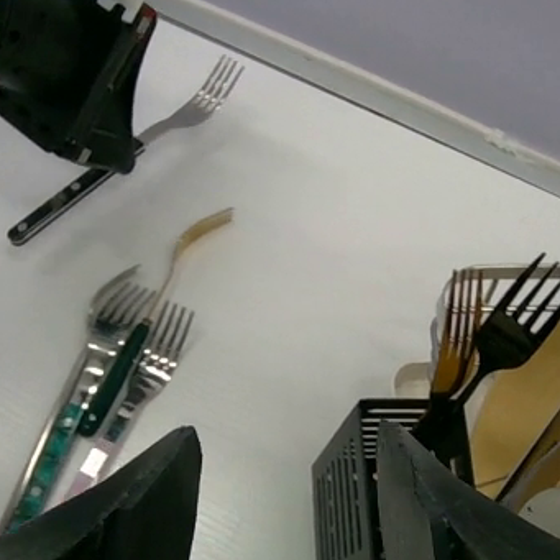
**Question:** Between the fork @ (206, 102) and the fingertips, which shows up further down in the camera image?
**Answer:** the fingertips

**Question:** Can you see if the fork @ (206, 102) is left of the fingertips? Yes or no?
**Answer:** yes

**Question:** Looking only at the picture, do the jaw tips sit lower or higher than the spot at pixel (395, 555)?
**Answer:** higher

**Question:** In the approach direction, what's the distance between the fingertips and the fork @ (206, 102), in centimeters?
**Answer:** 41.4

